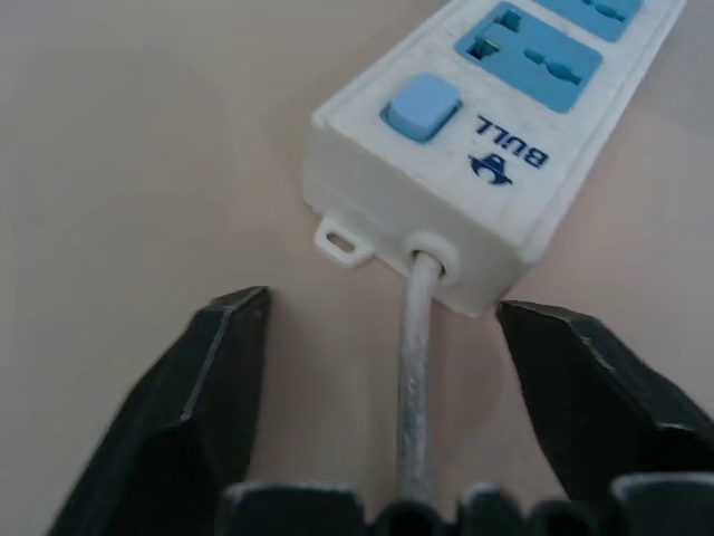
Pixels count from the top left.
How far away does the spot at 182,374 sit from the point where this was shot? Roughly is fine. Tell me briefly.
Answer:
Maybe 6 centimetres.
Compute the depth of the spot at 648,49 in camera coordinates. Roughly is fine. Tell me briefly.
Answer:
14 centimetres.
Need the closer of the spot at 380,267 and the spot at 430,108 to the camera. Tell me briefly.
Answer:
The spot at 430,108 is the nearer one.
